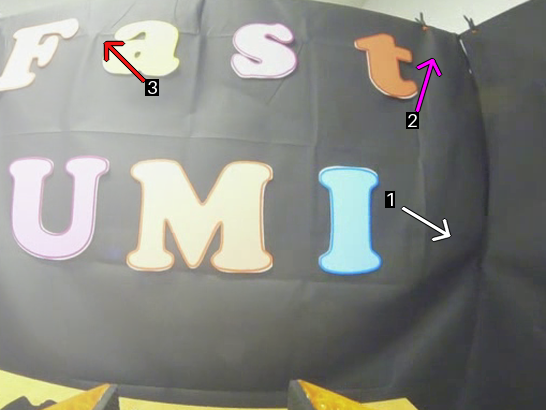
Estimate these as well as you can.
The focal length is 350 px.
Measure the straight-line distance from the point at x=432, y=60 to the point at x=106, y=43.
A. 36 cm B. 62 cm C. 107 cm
C
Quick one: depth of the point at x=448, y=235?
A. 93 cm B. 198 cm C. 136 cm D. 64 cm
A
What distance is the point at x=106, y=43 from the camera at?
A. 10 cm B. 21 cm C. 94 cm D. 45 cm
C
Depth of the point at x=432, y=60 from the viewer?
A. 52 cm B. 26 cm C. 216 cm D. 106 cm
D
